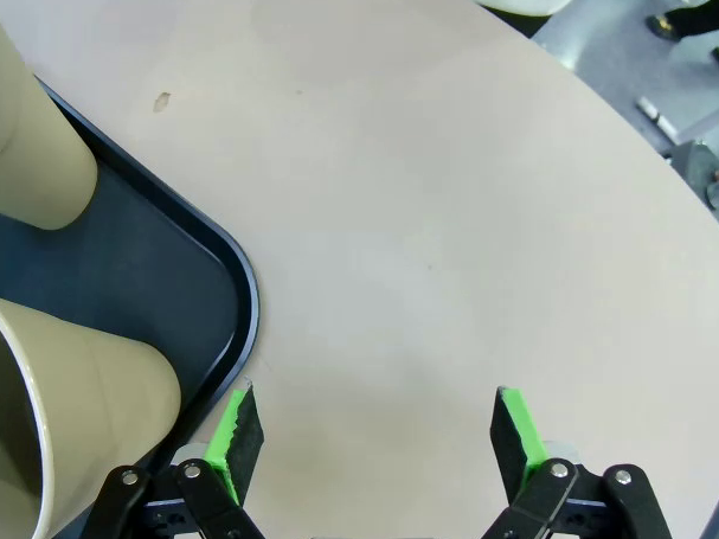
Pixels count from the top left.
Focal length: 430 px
* **pixel (x=558, y=369) camera range:** 26.1 cm.
* **depth excess of pixel (x=314, y=229) over pixel (x=97, y=447):** 15.1 cm.
* **pixel (x=707, y=190) observed depth:** 89.1 cm.
* **viewer distance to pixel (x=222, y=203):** 25.6 cm.
* **front-most of pixel (x=682, y=154), pixel (x=713, y=288):** Pixel (x=713, y=288).
* **direct distance pixel (x=558, y=369)–pixel (x=713, y=288):** 19.5 cm.
